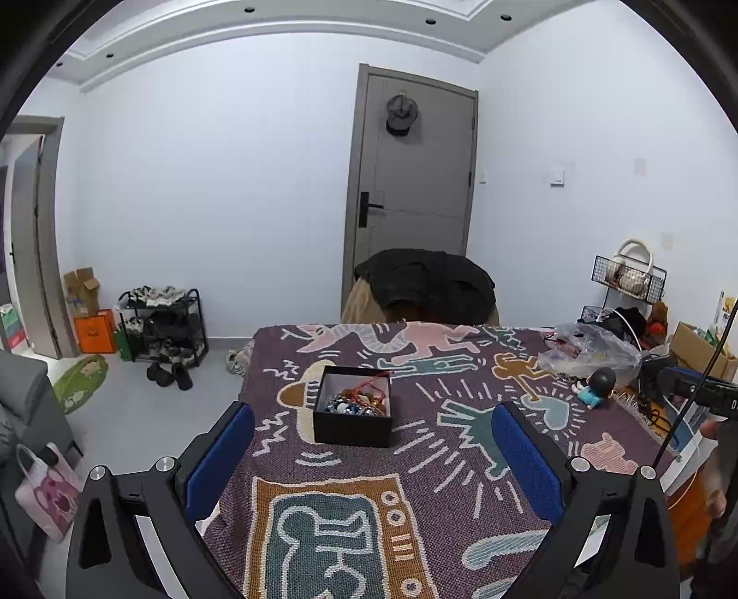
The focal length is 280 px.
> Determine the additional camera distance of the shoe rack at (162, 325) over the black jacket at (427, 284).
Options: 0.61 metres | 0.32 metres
0.61 metres
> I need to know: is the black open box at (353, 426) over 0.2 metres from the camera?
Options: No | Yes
Yes
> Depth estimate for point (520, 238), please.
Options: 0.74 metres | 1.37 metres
1.37 metres
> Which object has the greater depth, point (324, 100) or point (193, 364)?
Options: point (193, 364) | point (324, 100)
point (193, 364)
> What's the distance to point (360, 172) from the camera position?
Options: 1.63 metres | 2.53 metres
1.63 metres
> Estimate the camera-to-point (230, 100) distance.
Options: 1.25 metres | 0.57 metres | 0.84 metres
1.25 metres
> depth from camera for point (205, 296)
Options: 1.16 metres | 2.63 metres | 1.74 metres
1.74 metres
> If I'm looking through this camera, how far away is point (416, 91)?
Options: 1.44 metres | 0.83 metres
1.44 metres
